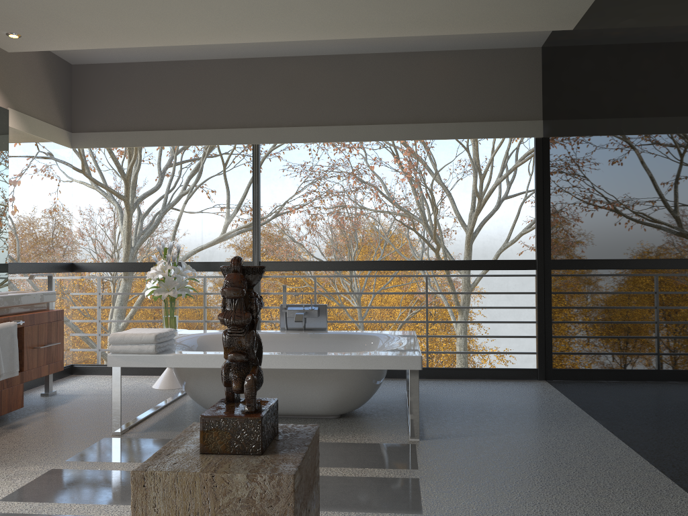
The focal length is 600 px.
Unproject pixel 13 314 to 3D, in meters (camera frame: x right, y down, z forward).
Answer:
(-2.36, 0.45, 4.25)

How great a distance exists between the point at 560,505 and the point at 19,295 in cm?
376

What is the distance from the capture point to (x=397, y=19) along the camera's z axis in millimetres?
4226

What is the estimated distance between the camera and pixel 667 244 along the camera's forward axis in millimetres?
2903

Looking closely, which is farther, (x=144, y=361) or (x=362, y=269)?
(x=362, y=269)

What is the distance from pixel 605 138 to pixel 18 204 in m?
6.23

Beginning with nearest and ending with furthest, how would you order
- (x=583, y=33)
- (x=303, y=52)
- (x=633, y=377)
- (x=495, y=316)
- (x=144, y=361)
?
(x=633, y=377) < (x=144, y=361) < (x=583, y=33) < (x=303, y=52) < (x=495, y=316)

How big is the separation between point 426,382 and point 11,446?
3.22 meters

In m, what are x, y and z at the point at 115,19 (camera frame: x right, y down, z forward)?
(-1.61, -1.64, 4.20)

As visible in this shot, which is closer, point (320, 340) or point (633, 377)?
point (633, 377)

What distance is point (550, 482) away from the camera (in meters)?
2.87

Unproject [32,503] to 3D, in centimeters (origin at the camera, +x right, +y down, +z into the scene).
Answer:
(-138, 112, 265)

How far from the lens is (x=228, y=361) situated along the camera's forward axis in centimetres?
122

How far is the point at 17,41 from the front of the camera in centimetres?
460

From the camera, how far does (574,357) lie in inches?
176

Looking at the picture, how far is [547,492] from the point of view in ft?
9.00

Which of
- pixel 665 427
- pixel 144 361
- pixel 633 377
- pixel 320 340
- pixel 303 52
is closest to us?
pixel 665 427

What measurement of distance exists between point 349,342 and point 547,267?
190cm

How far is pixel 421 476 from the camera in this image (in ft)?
9.71

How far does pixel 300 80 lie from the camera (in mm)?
5564

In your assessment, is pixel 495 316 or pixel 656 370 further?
pixel 495 316

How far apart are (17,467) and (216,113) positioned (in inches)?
139

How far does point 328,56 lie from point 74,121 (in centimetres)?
253
